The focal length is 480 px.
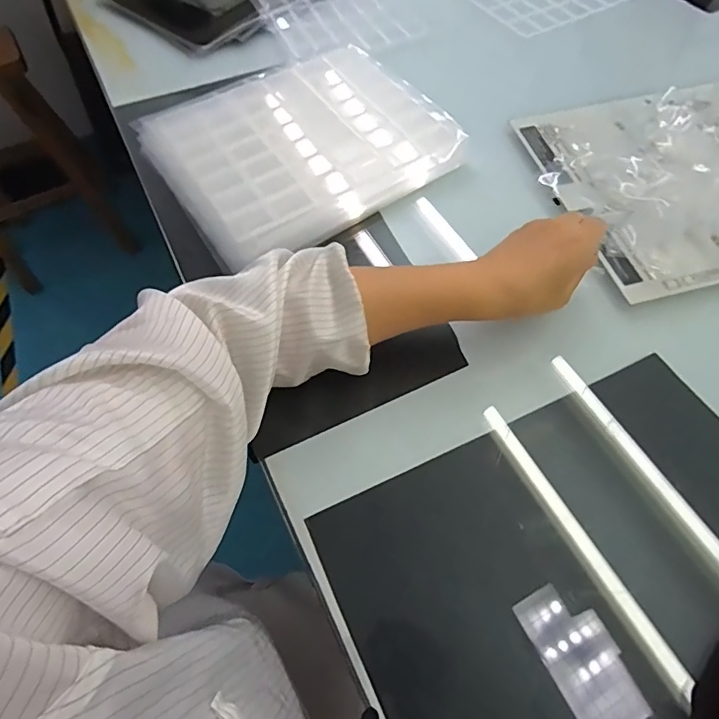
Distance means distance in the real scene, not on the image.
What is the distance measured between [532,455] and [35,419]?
0.94 meters

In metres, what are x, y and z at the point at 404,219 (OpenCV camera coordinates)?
(0.048, -0.146, 0.497)

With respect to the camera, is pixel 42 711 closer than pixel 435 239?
Yes

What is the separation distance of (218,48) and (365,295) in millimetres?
515

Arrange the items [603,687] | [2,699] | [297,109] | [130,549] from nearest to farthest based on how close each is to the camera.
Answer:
[2,699] < [130,549] < [297,109] < [603,687]

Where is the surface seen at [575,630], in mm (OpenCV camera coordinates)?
(984, 1222, 2197)

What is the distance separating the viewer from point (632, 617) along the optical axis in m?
0.78

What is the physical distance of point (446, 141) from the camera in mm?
525

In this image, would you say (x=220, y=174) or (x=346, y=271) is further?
(x=220, y=174)

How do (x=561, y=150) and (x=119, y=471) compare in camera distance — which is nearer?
(x=119, y=471)

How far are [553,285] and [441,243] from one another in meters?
0.19

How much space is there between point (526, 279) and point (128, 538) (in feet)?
0.95

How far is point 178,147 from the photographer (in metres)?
0.49

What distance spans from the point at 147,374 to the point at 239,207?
0.820 feet

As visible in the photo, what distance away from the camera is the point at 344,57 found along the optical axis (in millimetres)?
574

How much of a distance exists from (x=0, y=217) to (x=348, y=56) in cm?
138.5

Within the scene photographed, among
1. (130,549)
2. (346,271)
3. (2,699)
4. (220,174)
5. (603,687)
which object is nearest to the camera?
(2,699)

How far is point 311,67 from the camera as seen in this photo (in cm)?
56.8

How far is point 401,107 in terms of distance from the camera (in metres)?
0.54

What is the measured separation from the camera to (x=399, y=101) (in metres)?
0.54

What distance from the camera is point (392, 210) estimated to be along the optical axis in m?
0.49

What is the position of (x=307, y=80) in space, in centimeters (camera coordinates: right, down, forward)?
(-5.9, -32.4, 55.3)

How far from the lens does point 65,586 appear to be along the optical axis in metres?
0.17
